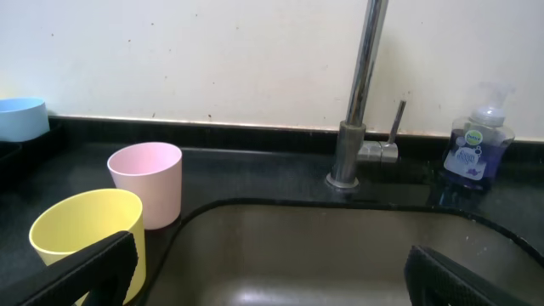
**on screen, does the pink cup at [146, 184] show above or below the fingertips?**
Above.

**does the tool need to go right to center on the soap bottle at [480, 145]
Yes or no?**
Yes.

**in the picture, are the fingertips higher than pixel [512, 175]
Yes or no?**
No.

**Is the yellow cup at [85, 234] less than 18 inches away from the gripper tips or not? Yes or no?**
Yes.

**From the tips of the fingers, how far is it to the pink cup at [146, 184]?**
8.2 inches.

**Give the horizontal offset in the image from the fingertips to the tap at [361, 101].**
3.7 inches right.

